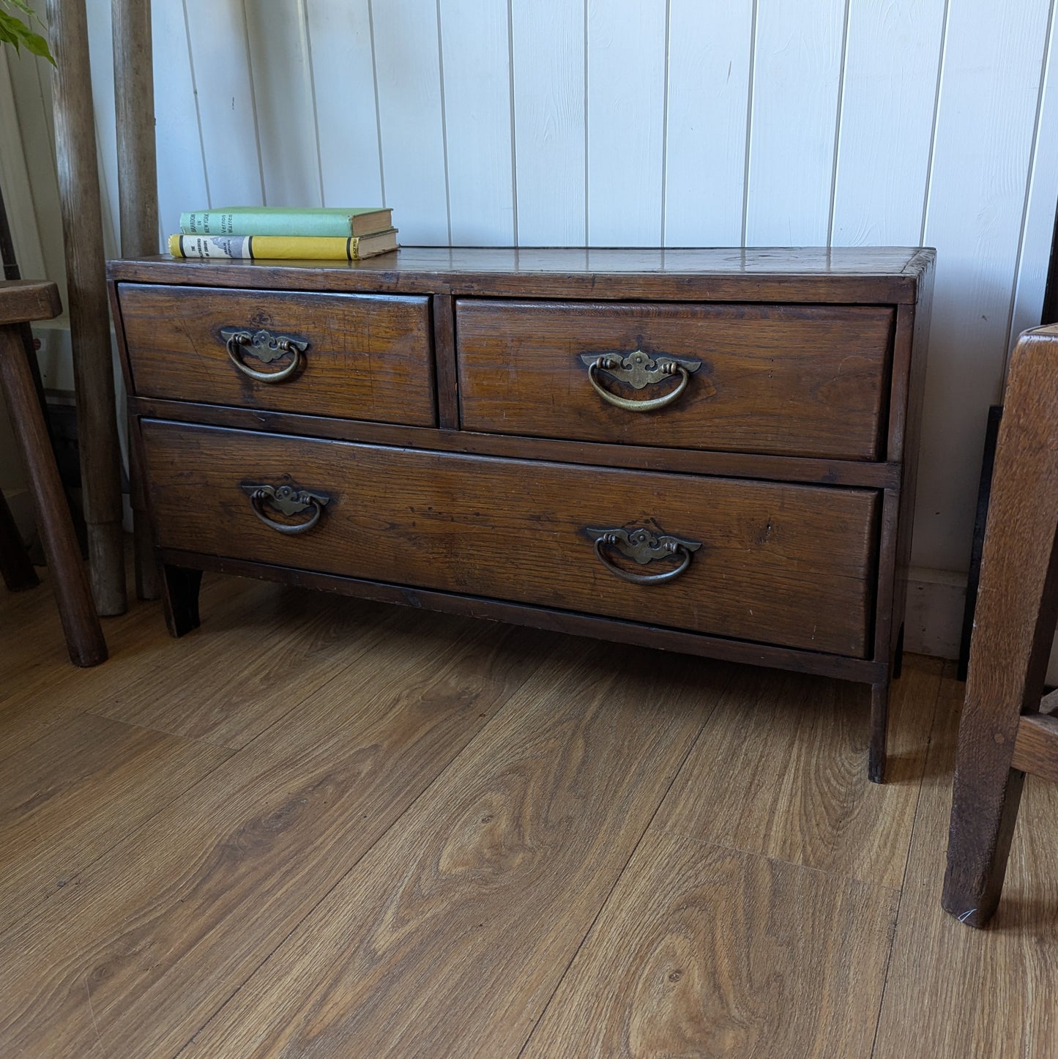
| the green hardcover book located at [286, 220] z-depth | 1.3 metres |
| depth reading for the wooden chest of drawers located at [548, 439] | 1.2 metres |
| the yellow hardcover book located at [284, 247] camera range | 1.3 metres |
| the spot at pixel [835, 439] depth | 1.1 metres |
